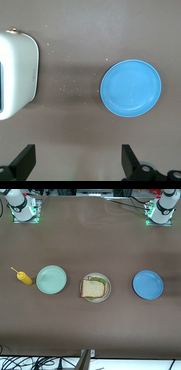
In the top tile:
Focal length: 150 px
The left-right offset of the toaster at (2, 73) with respect to the end effector is 7.5 inches left.
The left-right offset of the blue plate at (131, 87) with respect to the end effector is 6.1 inches right.
Only counting the approach direction, the blue plate at (131, 87) is forward of the fingertip plane by 13.4 inches.
